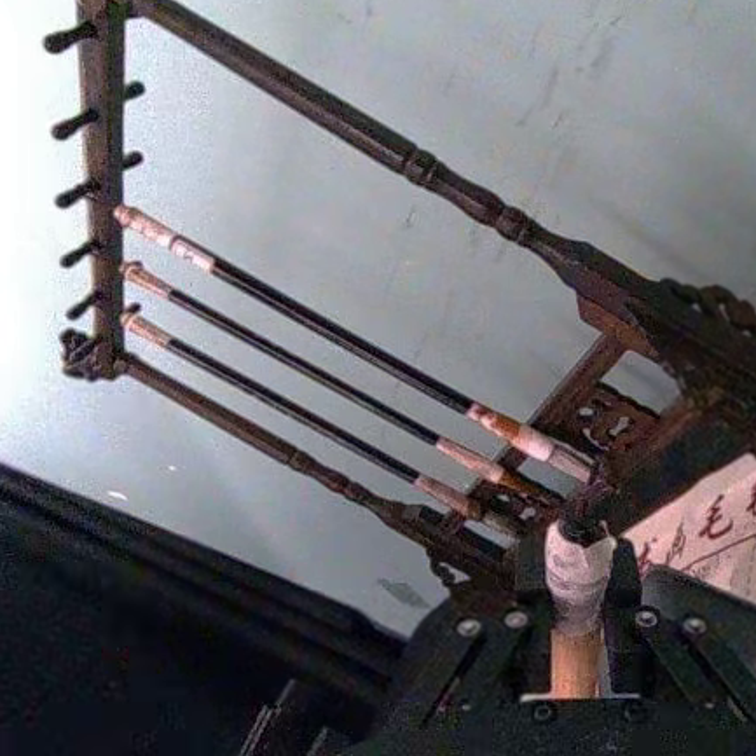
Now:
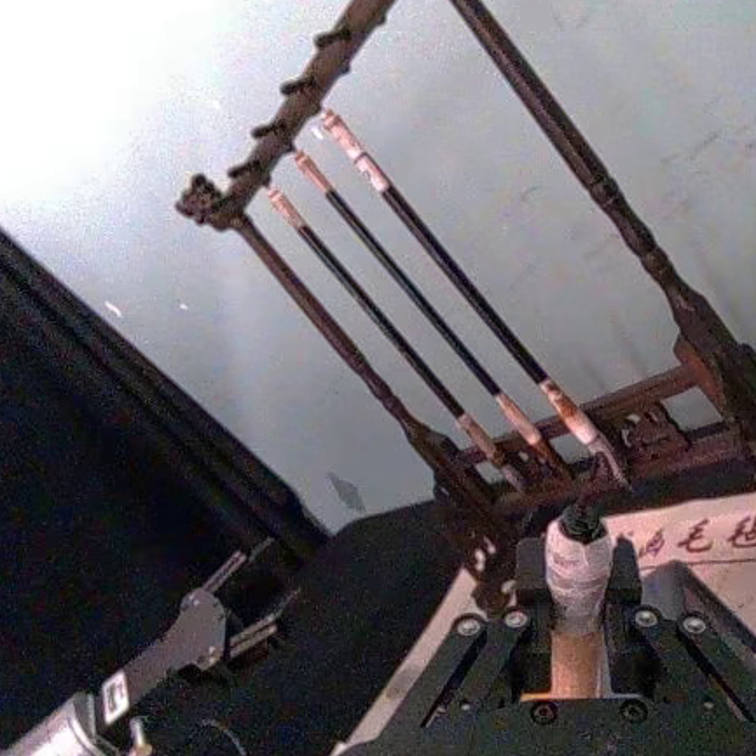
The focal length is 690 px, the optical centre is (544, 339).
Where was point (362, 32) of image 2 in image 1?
[110, 108]
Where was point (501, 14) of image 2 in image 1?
[291, 40]
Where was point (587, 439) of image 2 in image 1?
[544, 453]
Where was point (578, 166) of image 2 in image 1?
[378, 152]
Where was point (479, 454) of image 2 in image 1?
[456, 513]
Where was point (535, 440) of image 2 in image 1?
[498, 476]
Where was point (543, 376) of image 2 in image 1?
[468, 403]
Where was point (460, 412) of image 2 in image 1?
[414, 476]
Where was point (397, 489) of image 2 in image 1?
hidden
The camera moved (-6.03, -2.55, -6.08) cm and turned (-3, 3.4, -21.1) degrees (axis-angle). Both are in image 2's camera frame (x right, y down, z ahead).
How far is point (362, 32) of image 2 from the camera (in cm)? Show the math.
Same point in image 1: (110, 108)
Lens distortion: small
With the camera's turn undone = (110, 108) rotated by (3, -3.4, 21.1) degrees = (168, -100)
Disparity in x = 168 − 362 = -194 px
Pixels from centre = 168 − 544 = -376 px
Depth = (focal length × move right − pixels from centre × move ahead) ÷ disparity = (690 × (-6.03) − (-376) × (-6.08)) ÷ (-194) = (-4160.7 − 2286.08) ÷ (-194) = -6446.78 ÷ (-194) = 33.2 cm
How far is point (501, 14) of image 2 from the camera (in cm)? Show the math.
Same point in image 1: (291, 40)
Lens distortion: small
With the camera's turn undone = (291, 40) rotated by (3, -3.4, 21.1) degrees = (375, -92)
Disparity in x = 375 − 501 = -126 px
Pixels from centre = 375 − 544 = -169 px
Depth = (focal length × move right − pixels from centre × move ahead) ÷ disparity = (690 × (-6.03) − (-169) × (-6.08)) ÷ (-126) = (-4160.7 − 1027.52) ÷ (-126) = -5188.22 ÷ (-126) = 41.2 cm
